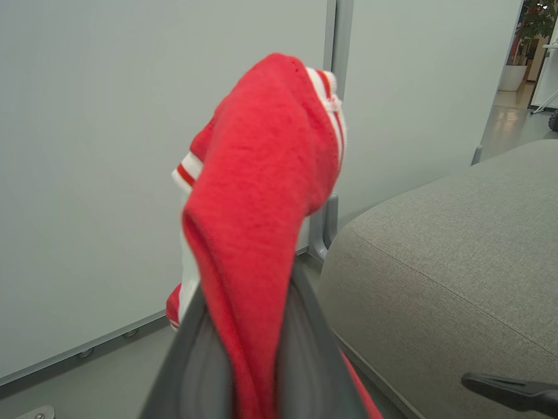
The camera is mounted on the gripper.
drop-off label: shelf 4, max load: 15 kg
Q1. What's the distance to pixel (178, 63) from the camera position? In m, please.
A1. In camera coordinates, pixel (178, 63) has a depth of 0.471 metres.

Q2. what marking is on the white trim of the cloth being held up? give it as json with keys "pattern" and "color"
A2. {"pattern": "stripes", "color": "red"}

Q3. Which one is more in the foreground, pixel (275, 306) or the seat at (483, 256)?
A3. Between pixel (275, 306) and the seat at (483, 256), the one closer to the camera is pixel (275, 306).

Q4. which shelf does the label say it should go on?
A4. shelf 4

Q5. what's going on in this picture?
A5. a gripper is holding up a piece of red cloth with white striped trim, in front of pale panels and next to a grey upholstered seat.

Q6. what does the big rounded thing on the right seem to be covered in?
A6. it looks like it's covered in a woven fabric.

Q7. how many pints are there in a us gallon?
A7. there are 8 pints in a us gallon.

